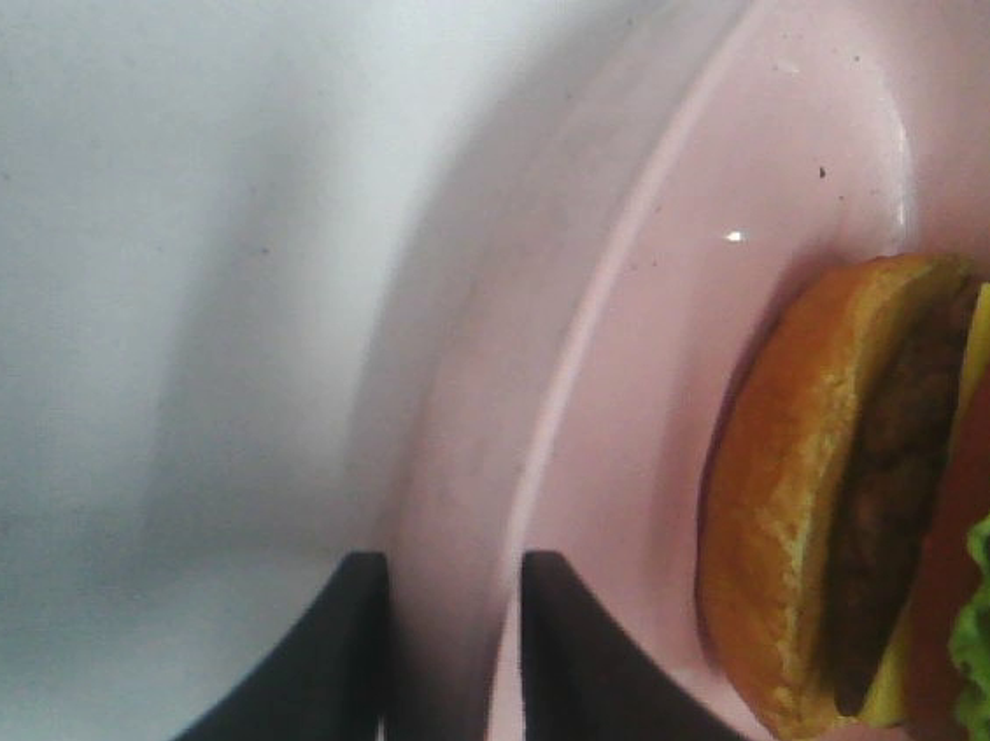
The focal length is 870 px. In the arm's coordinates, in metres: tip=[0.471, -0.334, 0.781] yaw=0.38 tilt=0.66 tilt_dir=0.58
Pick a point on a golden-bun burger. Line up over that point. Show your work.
Golden-bun burger: at (876, 508)
Going straight down, the gripper lands at: (352, 548)
Offset right in the picture ≈ 0.069 m
Offset up in the picture ≈ 0.007 m
Picture right, in the arm's axes = (cos(yaw), sin(yaw)) = (cos(0.38), sin(0.38)) = (0.929, 0.371)
Picture up, in the arm's axes = (-sin(yaw), cos(yaw)) = (-0.371, 0.929)
Move = offset right × picture right + offset up × picture up = 0.069 × (0.929, 0.371) + 0.007 × (-0.371, 0.929) = (0.062, 0.032) m
New position = tip + move = (0.471, -0.334) + (0.062, 0.032) = (0.533, -0.302) m
Distance to move = √(0.062² + 0.032²) = 0.070 m
Lined up to begin with (within 0.02 m)? 0.070 ≥ 0.02, so no
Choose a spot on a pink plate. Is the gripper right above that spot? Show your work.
Pink plate: at (631, 351)
Going straight down, the gripper lands at: (352, 548)
Offset right in the picture ≈ 0.044 m
Offset up in the picture ≈ 0.031 m
Picture right, in the arm's axes = (cos(yaw), sin(yaw)) = (cos(0.38), sin(0.38)) = (0.929, 0.371)
Picture up, in the arm's axes = (-sin(yaw), cos(yaw)) = (-0.371, 0.929)
Move = offset right × picture right + offset up × picture up = 0.044 × (0.929, 0.371) + 0.031 × (-0.371, 0.929) = (0.029, 0.045) m
New position = tip + move = (0.471, -0.334) + (0.029, 0.045) = (0.500, -0.289) m
Distance to move = √(0.029² + 0.045²) = 0.054 m
Lined up (within 0.02 m)? 0.054 ≥ 0.02, so no
